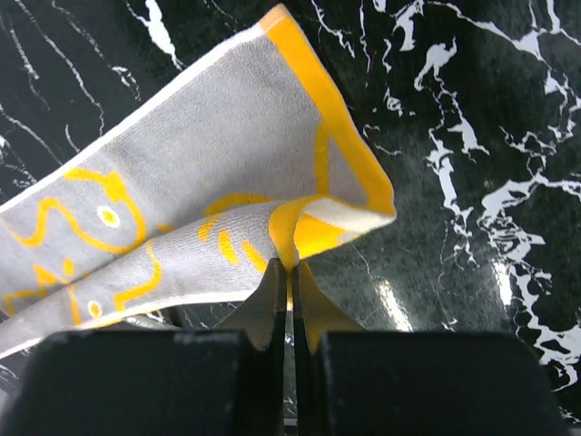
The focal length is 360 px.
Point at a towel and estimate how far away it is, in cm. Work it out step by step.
Location: (245, 167)
Edge pixels: (114, 127), (213, 301)
Size in the image = √((213 - 114)² + (301 - 127)²) = 200 px
True size ≈ 12.6 cm
Depth = focal length · true size / size in the image = 360 · 12.6 / 200 = 22.7 cm
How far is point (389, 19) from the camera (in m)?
0.149
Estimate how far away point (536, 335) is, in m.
0.224
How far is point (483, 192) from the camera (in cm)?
18.0
